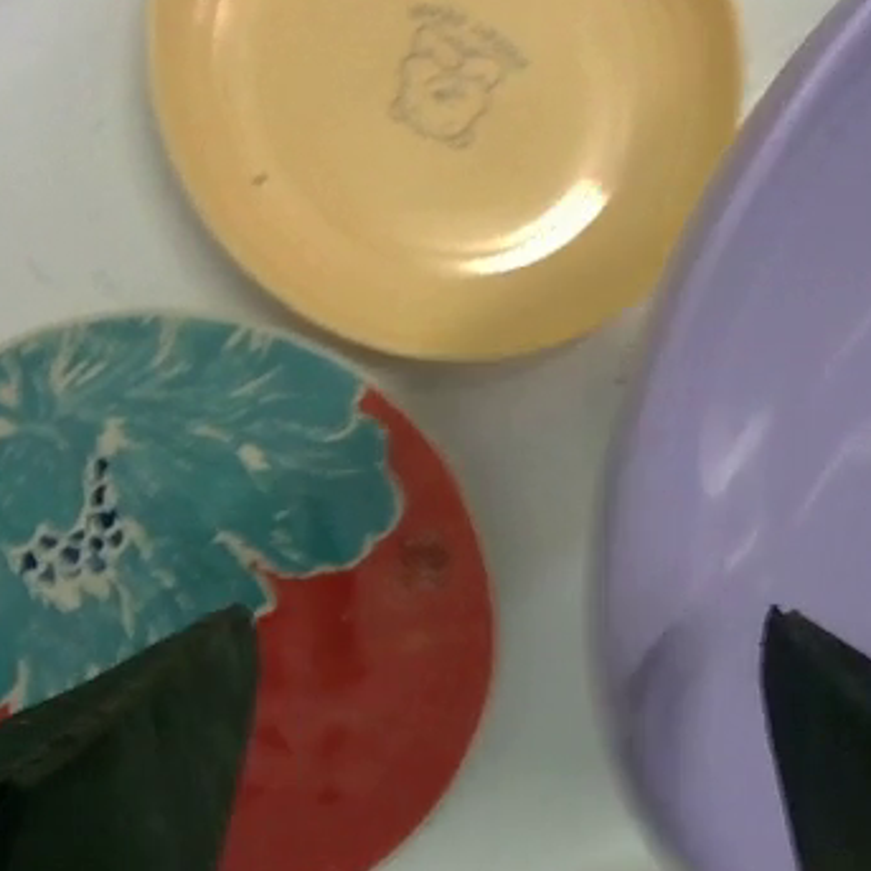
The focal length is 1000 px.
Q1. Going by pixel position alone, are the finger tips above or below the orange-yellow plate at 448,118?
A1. below

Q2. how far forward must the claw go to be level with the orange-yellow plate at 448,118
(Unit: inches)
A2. 9.9 inches

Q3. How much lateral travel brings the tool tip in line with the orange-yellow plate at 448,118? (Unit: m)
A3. left by 0.027 metres

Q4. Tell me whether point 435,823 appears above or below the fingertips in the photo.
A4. below

